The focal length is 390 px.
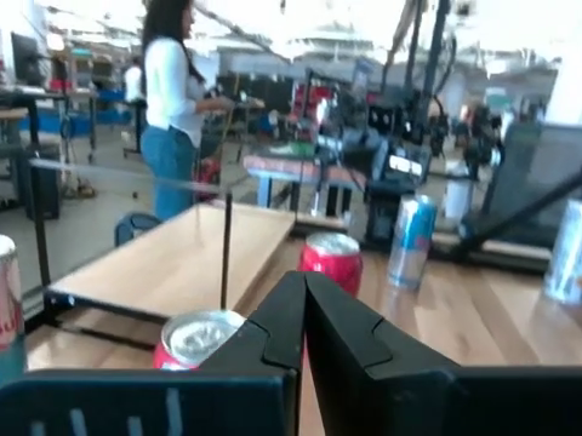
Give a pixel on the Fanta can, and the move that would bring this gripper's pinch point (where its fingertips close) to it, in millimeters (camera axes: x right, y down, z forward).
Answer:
(197, 339), offset (-57, 49, 108)

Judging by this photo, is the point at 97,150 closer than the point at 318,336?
No

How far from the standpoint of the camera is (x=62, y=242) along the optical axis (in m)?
2.720

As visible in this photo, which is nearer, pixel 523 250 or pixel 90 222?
pixel 523 250

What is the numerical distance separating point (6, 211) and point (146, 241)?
3.418 meters

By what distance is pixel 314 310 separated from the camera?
0.085m

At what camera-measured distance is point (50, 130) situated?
415.7 centimetres

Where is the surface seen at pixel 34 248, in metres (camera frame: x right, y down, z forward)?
(-1.728, 0.209, 2.531)

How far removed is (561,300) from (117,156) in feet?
15.320

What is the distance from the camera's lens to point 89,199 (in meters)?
3.769

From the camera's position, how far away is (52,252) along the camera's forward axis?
2.551 m

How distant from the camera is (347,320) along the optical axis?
0.246 feet

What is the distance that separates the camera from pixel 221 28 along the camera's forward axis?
3.830 metres

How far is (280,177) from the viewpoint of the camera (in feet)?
6.226

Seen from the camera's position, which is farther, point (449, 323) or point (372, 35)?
point (372, 35)

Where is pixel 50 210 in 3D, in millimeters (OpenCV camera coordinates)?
(-1999, -65, 3132)

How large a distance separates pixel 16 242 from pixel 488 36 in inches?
154.63

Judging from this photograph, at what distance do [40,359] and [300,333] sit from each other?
1.298 ft
